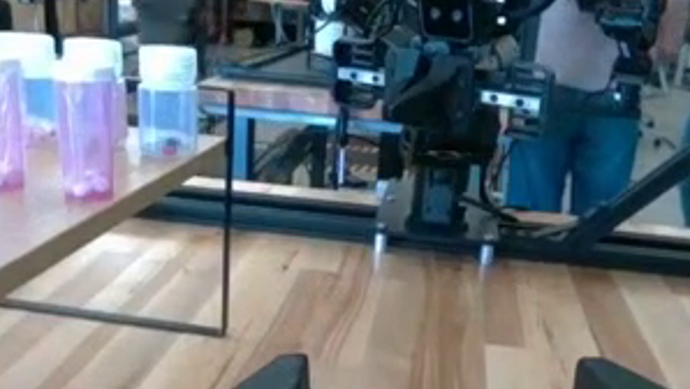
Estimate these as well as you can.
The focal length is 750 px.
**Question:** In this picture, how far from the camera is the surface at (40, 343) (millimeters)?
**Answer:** 518 mm.

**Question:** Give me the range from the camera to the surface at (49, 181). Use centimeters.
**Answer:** 39.2 cm.

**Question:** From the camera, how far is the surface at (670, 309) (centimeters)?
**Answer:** 64.0 cm.

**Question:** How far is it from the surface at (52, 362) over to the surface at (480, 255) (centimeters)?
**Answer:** 40.8 cm.

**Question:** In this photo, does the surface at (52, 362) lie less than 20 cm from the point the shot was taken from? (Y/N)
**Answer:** N.

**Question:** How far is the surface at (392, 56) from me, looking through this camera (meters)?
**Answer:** 0.636 m.

